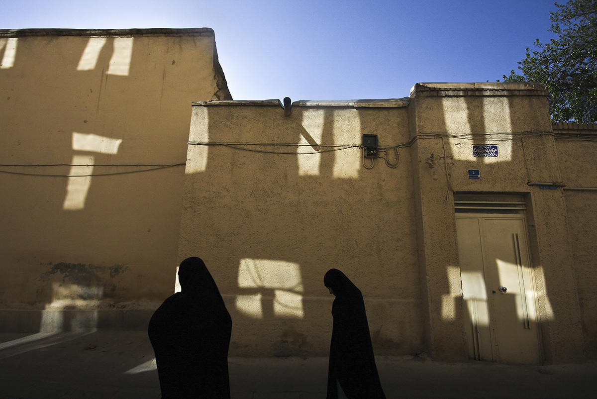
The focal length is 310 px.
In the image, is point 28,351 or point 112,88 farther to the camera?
point 112,88

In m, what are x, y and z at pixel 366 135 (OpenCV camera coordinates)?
(1.18, -1.11, 5.43)

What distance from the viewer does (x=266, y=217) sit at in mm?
5156

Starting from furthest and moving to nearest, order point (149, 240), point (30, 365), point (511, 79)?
point (511, 79) > point (149, 240) > point (30, 365)

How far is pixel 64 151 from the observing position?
6.92 metres

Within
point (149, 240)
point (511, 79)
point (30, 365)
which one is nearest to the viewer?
point (30, 365)

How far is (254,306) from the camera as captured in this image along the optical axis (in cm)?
484

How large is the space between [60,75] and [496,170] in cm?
934

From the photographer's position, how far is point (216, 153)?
5363mm

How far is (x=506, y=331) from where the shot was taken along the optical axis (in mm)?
4664

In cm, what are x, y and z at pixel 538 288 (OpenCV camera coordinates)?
(357, 133, 467)

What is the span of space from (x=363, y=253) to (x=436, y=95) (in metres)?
2.90

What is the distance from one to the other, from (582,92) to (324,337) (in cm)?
1272

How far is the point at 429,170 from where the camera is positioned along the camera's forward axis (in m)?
5.02

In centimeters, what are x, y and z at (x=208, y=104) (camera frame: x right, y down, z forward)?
(-160, -168, 555)

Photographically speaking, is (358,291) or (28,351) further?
(28,351)

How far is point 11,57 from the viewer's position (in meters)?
7.48

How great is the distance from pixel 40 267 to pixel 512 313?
869 centimetres

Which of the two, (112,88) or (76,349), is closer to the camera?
(76,349)

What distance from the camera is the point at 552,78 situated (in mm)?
11789

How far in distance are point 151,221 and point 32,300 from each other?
2.77 metres

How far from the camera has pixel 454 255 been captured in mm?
4727

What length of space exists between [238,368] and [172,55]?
6916 mm
